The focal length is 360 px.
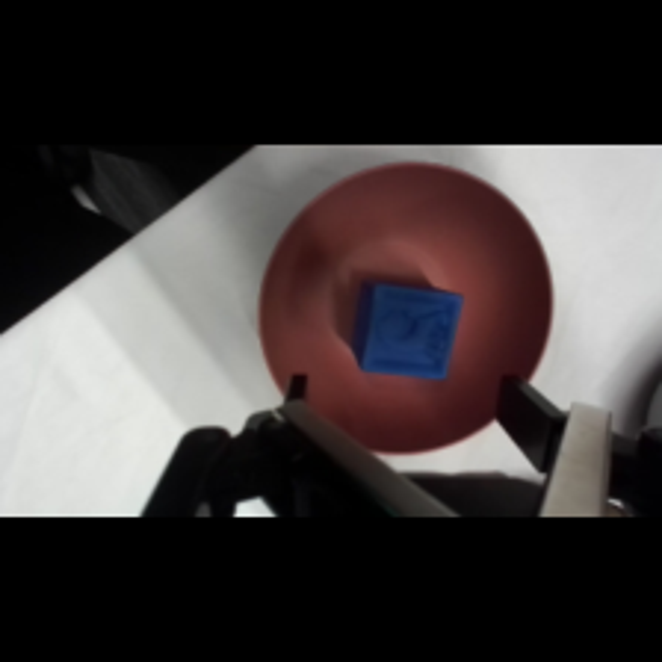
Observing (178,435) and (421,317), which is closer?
(421,317)

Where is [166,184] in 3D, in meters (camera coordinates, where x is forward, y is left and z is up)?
(1.123, 0.520, 0.475)

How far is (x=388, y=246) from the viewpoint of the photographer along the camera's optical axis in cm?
25.5

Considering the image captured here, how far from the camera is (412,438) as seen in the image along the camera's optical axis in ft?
0.759

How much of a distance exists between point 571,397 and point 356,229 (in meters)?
0.217

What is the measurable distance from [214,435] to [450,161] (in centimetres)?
23.9

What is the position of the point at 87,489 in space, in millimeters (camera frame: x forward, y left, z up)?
(284, 195, -123)

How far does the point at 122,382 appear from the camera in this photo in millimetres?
269

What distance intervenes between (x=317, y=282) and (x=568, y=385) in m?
0.214

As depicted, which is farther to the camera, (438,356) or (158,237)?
(158,237)

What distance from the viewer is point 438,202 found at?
0.218m

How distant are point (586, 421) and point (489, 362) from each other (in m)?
0.148

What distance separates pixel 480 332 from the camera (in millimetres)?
253

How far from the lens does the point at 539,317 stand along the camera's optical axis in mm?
215

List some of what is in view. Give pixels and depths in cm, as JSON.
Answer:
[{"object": "blue cube", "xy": [409, 329], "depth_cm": 21.7}, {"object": "pink bowl", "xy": [311, 267], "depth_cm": 24.2}]

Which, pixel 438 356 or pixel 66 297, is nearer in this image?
pixel 438 356

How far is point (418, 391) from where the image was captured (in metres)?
0.263

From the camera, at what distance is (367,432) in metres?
0.234
